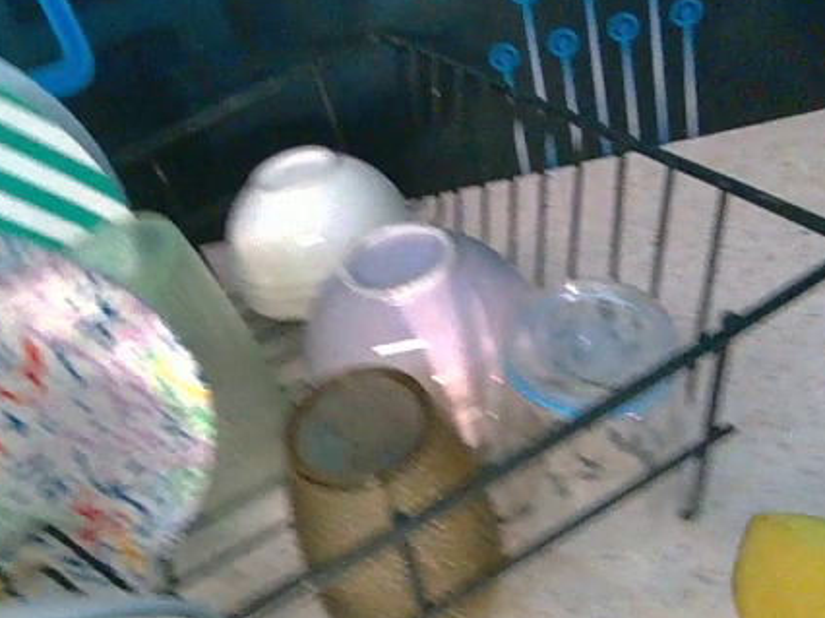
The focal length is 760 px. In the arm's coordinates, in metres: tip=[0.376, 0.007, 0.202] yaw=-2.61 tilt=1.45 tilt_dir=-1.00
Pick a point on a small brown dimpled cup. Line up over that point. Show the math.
Small brown dimpled cup: at (374, 450)
Spot straight below the gripper: below the image
Offset right in the image ≈ -0.020 m
Offset up in the image ≈ 0.104 m
Image right, in the arm's axes = (cos(yaw), sin(yaw)) = (cos(-2.61), sin(-2.61)) = (-0.862, -0.507)
Image up, in the arm's axes = (-sin(yaw), cos(yaw)) = (0.507, -0.862)
Move = offset right · image right + offset up · image up = -0.020 · (-0.862, -0.507) + 0.104 · (0.507, -0.862) = (0.070, -0.080) m
New position = tip + move = (0.376, 0.007) + (0.070, -0.080) = (0.446, -0.073) m
Distance to move = √(0.070² + (-0.080)²) = 0.106 m
Already lined up (within 0.02 m)? 0.106 ≥ 0.02, so no
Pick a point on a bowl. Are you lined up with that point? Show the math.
Bowl: at (310, 200)
Spot straight below the gripper: below the image
Offset right in the image ≈ -0.053 m
Offset up in the image ≈ 0.305 m
Image right, in the arm's axes = (cos(yaw), sin(yaw)) = (cos(-2.61), sin(-2.61)) = (-0.862, -0.507)
Image up, in the arm's axes = (-sin(yaw), cos(yaw)) = (0.507, -0.862)
Move = offset right · image right + offset up · image up = -0.053 · (-0.862, -0.507) + 0.305 · (0.507, -0.862) = (0.200, -0.236) m
New position = tip + move = (0.376, 0.007) + (0.200, -0.236) = (0.576, -0.229) m
Distance to move = √(0.200² + (-0.236)²) = 0.309 m
Lined up (within 0.02 m)? 0.309 ≥ 0.02, so no
